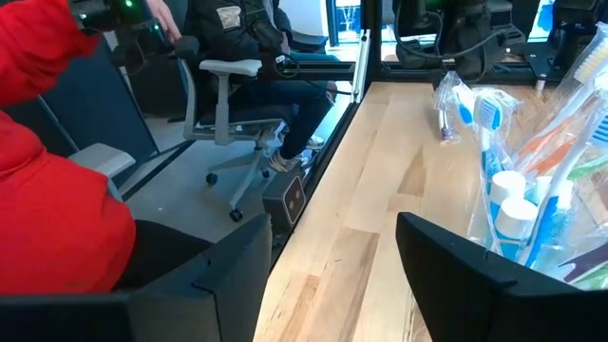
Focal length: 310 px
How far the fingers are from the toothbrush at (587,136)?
0.184 meters
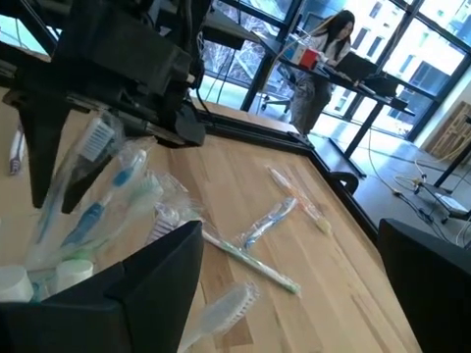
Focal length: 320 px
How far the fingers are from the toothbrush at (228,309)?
0.093 meters
